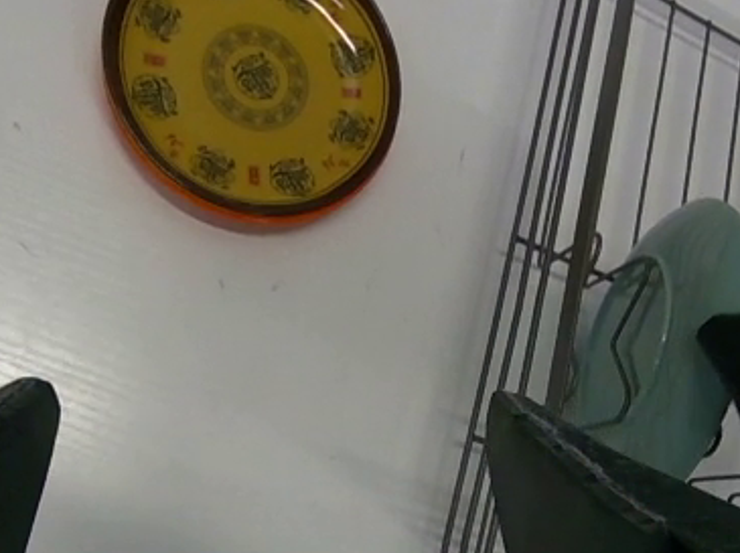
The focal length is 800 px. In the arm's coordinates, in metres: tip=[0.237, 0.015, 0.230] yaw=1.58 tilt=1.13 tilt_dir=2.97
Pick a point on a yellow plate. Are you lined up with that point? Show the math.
Yellow plate: pixel (250, 55)
Spot straight below the gripper: (111, 449)
Error right in the image ≈ 0.055 m
Error up in the image ≈ 0.194 m
Image right, in the arm's axes = (cos(yaw), sin(yaw)) = (cos(1.58), sin(1.58)) = (-0.009, 1.000)
Image up, in the arm's axes = (-sin(yaw), cos(yaw)) = (-1.000, -0.009)
Move = error right × image right + error up × image up = 0.055 × (-0.009, 1.000) + 0.194 × (-1.000, -0.009) = (-0.194, 0.053) m
Goal = tip + move = (0.237, 0.015) + (-0.194, 0.053) = (0.043, 0.068) m
Length of the move = √((-0.194)² + 0.053²) = 0.201 m
Lined up (within 0.02 m)? 0.201 ≥ 0.02, so no
